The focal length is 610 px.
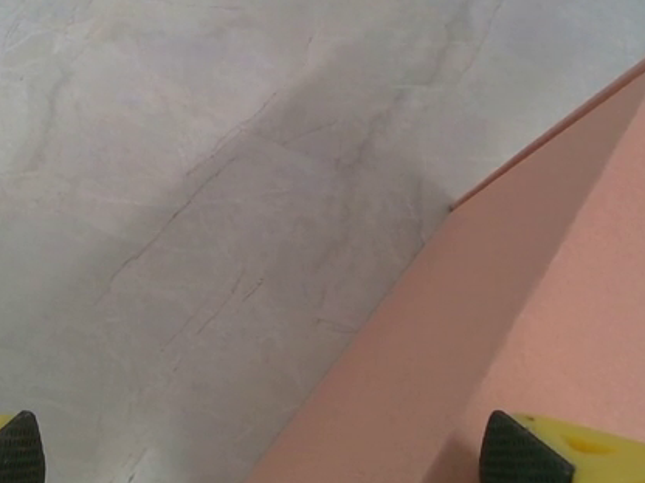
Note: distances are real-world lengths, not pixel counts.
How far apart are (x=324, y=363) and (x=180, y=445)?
2.13 inches

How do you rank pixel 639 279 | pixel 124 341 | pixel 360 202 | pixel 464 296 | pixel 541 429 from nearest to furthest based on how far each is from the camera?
pixel 541 429, pixel 639 279, pixel 464 296, pixel 124 341, pixel 360 202

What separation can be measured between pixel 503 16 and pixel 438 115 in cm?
8.2

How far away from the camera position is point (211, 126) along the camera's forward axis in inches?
8.64

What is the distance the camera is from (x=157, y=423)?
0.583 feet

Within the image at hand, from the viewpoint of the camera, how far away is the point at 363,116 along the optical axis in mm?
249

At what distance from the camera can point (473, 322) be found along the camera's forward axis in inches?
5.31

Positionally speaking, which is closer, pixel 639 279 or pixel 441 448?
pixel 441 448

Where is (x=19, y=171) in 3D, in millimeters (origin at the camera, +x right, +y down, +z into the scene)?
(-97, -23, 186)

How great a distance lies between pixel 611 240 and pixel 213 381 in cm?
11.8

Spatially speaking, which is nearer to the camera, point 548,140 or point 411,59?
point 548,140

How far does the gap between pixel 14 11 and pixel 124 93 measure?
0.049m

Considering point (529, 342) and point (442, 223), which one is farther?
point (442, 223)

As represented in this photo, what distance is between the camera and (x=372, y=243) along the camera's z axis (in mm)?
230

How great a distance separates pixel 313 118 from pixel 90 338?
0.119 metres

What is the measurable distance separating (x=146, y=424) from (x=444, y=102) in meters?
0.181

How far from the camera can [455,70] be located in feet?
0.917

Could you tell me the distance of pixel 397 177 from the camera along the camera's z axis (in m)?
0.245

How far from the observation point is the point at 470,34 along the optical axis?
293 millimetres

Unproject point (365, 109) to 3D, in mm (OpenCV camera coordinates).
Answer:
(17, -54, 251)

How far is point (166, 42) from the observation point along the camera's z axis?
0.735 ft

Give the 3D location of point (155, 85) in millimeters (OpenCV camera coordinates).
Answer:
(-61, -57, 216)

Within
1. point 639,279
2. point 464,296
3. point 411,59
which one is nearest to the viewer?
point 639,279
